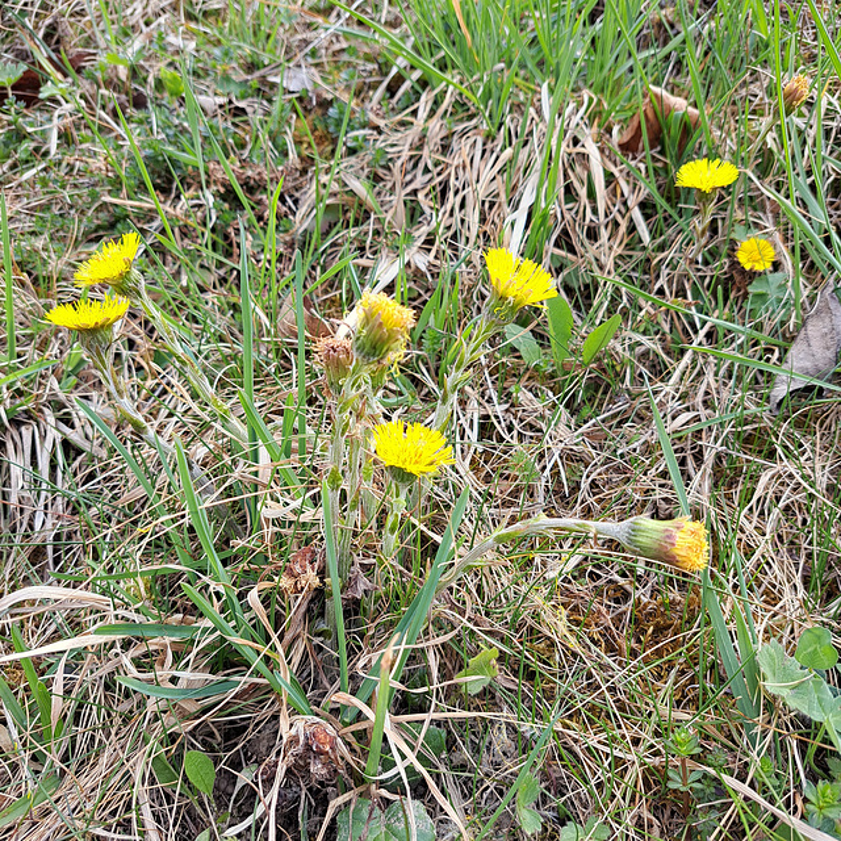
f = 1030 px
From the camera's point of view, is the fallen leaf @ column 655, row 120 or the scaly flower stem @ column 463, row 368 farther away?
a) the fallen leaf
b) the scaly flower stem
a
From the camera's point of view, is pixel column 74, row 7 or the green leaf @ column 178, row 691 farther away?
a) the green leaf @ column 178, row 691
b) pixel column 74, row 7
b
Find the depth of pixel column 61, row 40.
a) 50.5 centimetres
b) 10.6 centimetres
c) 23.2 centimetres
a
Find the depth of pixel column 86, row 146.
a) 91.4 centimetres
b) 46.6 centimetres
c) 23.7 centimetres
b
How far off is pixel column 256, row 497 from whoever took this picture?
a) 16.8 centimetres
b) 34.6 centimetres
b
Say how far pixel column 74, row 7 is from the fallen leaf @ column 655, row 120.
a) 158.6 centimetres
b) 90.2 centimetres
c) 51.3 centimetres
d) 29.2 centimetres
d
